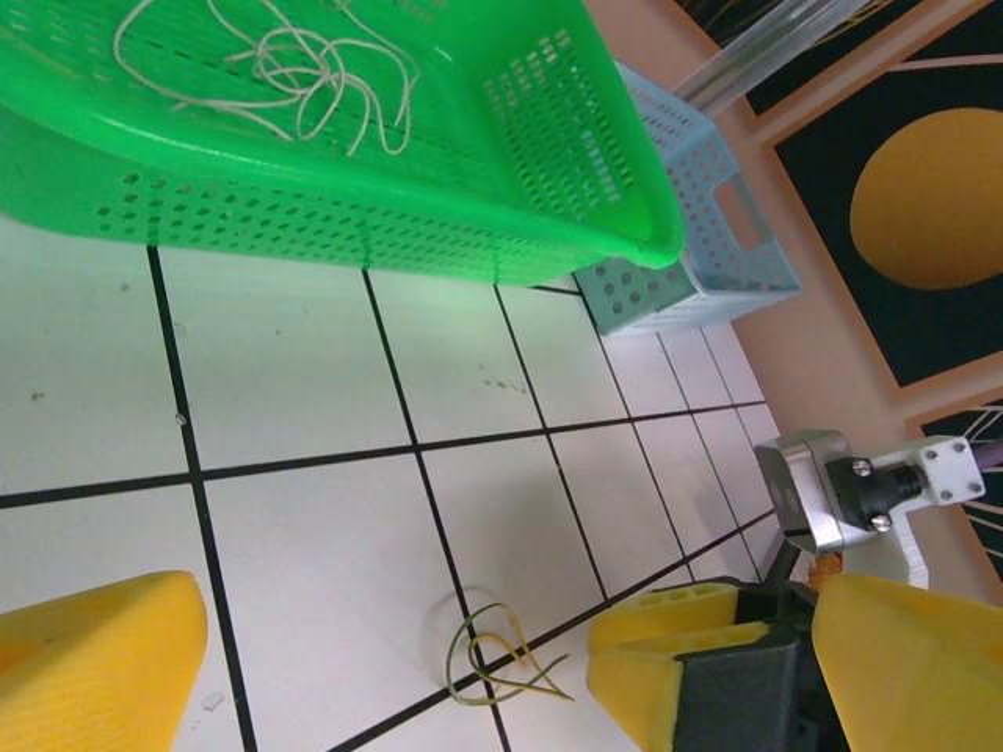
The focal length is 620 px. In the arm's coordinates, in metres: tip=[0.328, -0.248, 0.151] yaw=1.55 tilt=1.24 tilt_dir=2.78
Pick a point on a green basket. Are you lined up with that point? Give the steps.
Green basket: at (527, 179)
Where the gripper would land if lowered straight down: (155, 711)
Offset right in the picture: about 0.129 m
Offset up in the picture: about 0.341 m
Picture right, in the arm's axes = (cos(yaw), sin(yaw)) = (cos(1.55), sin(1.55)) = (0.021, 1.000)
Picture up, in the arm's axes = (-sin(yaw), cos(yaw)) = (-1.000, 0.021)
Move = offset right * picture right + offset up * picture up = 0.129 * (0.021, 1.000) + 0.341 * (-1.000, 0.021) = (-0.338, 0.136) m
Target = tip + move = (0.328, -0.248) + (-0.338, 0.136) = (-0.010, -0.112) m
Distance to move = sqrt((-0.338)^2 + 0.136^2) = 0.364 m
Lined up (within 0.02 m)? 0.364 >= 0.02, so no
